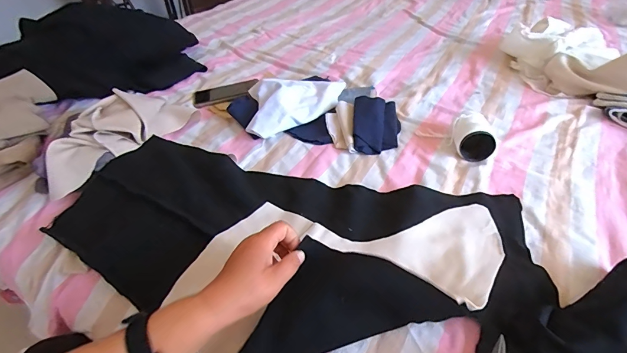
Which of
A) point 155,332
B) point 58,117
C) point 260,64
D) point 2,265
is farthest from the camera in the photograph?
point 260,64

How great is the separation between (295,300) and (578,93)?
78.7 centimetres

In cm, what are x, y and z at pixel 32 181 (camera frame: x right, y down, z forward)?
(-51.0, 0.8, 67.4)

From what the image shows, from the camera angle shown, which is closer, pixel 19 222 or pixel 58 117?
pixel 19 222

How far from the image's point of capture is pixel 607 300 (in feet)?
1.290

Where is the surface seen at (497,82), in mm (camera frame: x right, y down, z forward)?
(458, -234, 863)

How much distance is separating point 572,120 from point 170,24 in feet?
3.974

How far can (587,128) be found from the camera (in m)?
0.691

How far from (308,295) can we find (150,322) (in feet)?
0.538

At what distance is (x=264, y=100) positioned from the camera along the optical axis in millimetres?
763

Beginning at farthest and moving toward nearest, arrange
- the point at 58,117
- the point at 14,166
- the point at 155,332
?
the point at 58,117, the point at 14,166, the point at 155,332

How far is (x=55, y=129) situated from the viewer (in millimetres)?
748

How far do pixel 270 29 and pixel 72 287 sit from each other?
96.6cm

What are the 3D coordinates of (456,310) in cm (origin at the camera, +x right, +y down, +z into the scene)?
(16.2, 15.1, 40.1)

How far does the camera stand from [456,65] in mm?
951

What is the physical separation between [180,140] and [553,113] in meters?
0.783

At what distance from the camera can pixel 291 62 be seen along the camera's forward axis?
1.019 m

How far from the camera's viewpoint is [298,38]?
3.783ft

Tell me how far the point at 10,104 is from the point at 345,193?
0.688 meters

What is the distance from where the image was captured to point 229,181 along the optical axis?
2.047 feet

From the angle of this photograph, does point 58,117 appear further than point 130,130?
Yes

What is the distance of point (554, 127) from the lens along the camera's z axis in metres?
0.705

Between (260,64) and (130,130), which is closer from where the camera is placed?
(130,130)
